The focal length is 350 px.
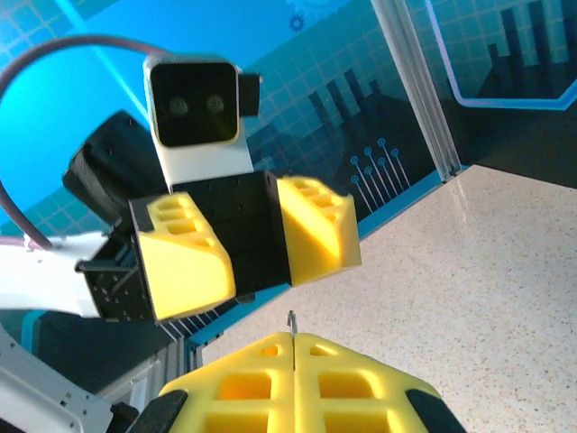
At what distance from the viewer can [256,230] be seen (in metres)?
0.200

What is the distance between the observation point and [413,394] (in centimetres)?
6.1

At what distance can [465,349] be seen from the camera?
44.4 centimetres

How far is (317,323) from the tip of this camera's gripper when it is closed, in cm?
54.6

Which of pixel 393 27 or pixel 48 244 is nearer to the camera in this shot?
pixel 48 244

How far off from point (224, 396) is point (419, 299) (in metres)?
0.528

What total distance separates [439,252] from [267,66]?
0.464 metres

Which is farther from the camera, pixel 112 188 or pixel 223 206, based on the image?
pixel 112 188

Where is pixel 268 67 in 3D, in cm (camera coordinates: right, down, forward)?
(-4.1, -29.2, 67.1)

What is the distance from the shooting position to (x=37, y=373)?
40.1cm

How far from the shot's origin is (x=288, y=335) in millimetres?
88

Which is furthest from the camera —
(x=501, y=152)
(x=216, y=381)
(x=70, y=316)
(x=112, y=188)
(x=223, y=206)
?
(x=70, y=316)

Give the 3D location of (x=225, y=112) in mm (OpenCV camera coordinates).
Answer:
(-34, -57, 186)

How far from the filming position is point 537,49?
1.611 ft

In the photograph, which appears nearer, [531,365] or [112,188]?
[112,188]

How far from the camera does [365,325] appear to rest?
22.01 inches

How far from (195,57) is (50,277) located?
0.222m

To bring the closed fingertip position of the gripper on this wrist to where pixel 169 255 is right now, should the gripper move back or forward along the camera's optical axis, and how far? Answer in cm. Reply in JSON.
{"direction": "forward", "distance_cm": 3.0}

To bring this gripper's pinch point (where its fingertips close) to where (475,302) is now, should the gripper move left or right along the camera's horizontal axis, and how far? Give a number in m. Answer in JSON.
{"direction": "right", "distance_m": 0.258}

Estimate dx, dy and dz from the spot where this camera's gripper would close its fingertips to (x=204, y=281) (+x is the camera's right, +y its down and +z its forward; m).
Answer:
(-0.030, -0.014, 0.027)

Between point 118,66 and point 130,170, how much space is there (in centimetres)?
47.2

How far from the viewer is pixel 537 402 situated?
1.184 ft

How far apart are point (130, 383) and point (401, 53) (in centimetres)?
89.3

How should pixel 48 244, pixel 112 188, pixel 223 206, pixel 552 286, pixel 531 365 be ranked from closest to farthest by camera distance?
1. pixel 223 206
2. pixel 112 188
3. pixel 48 244
4. pixel 531 365
5. pixel 552 286

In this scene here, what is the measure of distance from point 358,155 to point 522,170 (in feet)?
1.025

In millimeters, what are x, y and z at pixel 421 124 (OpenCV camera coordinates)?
(291, -213, 778)

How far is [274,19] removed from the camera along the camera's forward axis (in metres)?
0.648
